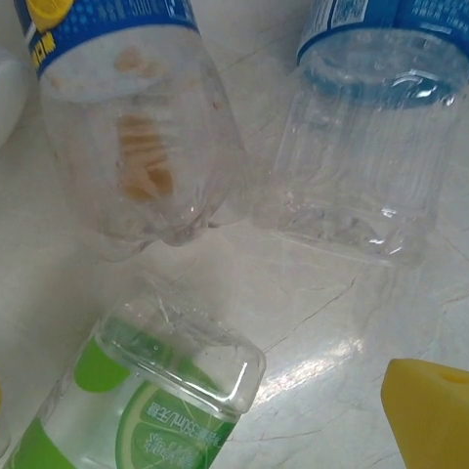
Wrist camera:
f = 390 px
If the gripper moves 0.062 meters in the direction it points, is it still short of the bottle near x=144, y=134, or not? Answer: no
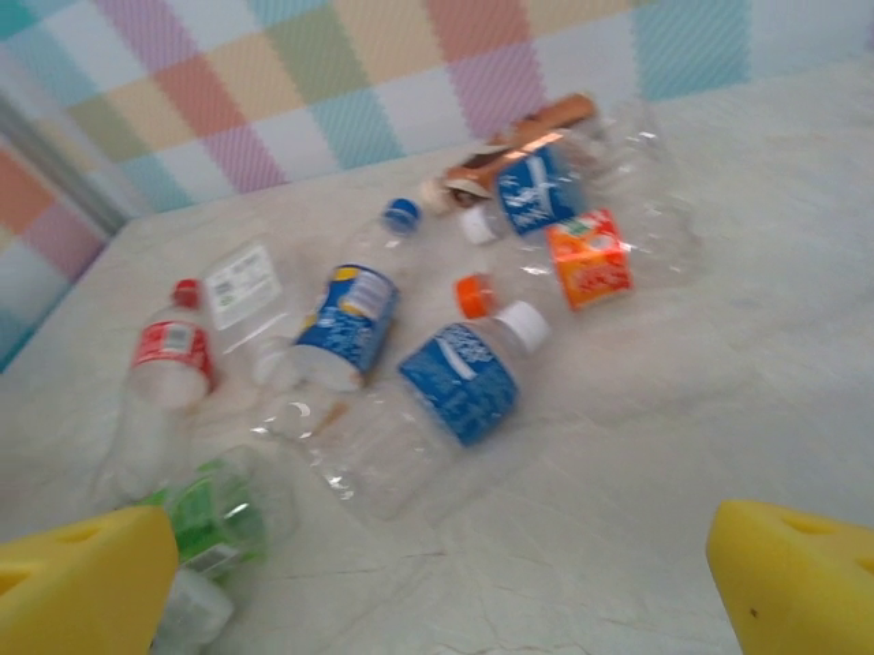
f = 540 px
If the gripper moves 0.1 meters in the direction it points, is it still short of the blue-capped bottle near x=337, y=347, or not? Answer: yes
